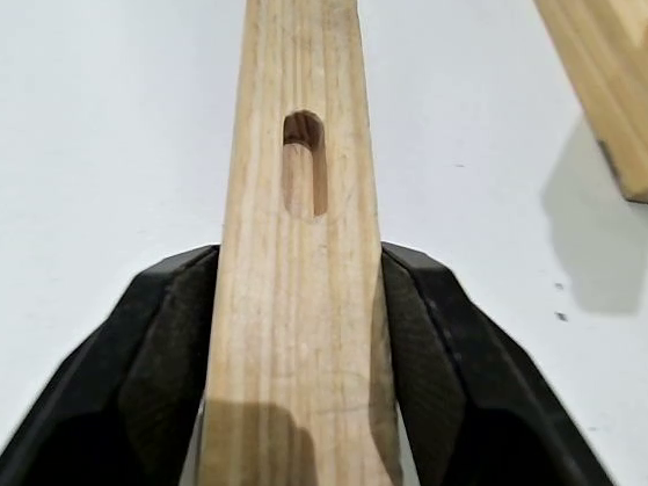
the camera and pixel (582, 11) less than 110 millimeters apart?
No
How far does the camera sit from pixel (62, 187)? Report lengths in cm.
11.1 centimeters.
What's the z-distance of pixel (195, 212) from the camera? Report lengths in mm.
Its depth is about 113 millimeters.
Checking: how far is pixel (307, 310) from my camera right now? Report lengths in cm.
Looks like 7.9 centimeters.
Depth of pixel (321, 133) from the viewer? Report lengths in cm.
Around 10.0 centimeters.
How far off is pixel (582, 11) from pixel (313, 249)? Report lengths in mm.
They're about 210 millimeters apart.
